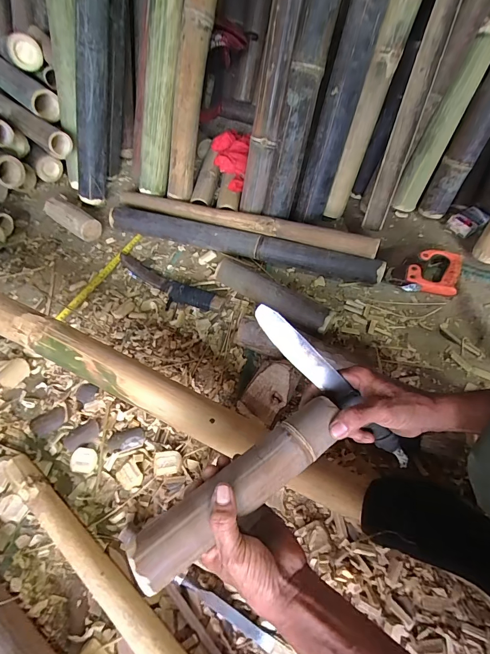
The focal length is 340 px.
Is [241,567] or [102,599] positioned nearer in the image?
[241,567]

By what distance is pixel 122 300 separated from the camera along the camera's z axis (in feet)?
2.463

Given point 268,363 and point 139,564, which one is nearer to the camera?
point 139,564

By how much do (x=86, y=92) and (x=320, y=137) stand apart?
20.63 inches

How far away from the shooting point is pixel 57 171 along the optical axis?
3.089 feet

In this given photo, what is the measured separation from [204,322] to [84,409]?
0.272 meters

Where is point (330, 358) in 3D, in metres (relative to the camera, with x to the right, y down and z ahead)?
(0.152, 0.057, 0.608)

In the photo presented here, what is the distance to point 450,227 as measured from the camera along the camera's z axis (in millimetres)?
848

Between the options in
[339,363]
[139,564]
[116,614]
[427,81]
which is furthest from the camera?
[427,81]

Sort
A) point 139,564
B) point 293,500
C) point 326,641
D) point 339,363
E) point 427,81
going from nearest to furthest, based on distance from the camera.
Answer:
point 326,641
point 139,564
point 293,500
point 339,363
point 427,81

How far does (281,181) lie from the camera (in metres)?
0.746

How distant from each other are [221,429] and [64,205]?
0.684m

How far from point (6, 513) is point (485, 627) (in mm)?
692

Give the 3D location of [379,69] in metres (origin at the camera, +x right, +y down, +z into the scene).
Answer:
(0.266, -0.512, 0.675)

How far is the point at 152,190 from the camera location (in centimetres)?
89.6

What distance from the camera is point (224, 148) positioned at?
0.912 metres

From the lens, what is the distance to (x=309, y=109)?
0.684 m

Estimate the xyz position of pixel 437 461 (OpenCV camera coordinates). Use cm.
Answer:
(31.1, 21.7, 54.9)

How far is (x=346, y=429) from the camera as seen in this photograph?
379 millimetres

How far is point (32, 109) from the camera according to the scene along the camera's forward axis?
849mm

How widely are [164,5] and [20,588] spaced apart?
1.087 m

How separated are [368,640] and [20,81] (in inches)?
49.93

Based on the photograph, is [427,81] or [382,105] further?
[382,105]
